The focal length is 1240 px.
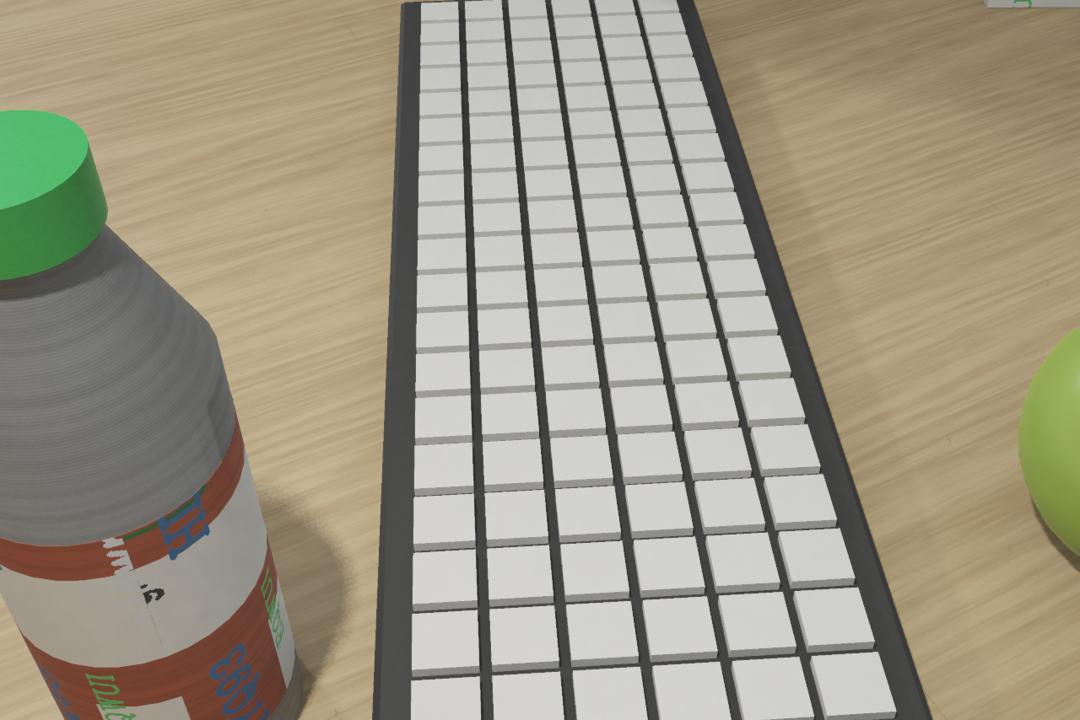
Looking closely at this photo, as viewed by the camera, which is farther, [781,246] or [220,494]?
[781,246]

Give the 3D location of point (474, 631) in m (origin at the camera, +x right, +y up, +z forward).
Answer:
(-0.016, -0.066, 0.302)

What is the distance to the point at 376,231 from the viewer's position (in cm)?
45.0

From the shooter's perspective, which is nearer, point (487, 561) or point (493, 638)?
point (493, 638)

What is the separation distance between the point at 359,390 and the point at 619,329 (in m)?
0.083

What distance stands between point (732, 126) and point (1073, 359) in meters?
0.194

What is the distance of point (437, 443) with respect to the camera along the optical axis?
0.352 meters

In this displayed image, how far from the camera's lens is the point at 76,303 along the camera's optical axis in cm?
20.6

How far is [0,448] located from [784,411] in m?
0.217

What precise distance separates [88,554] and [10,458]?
25mm

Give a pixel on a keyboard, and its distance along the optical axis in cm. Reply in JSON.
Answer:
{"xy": [605, 397], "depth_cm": 36.5}

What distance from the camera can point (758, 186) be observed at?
0.467 m

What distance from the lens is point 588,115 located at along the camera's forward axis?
1.555ft

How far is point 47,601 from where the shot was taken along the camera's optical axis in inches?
9.28

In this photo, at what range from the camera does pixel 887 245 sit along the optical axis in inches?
17.31

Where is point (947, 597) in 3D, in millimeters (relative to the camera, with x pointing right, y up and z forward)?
(108, -63, 328)

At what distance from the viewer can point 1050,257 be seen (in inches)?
17.07

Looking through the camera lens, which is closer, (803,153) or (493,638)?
(493,638)
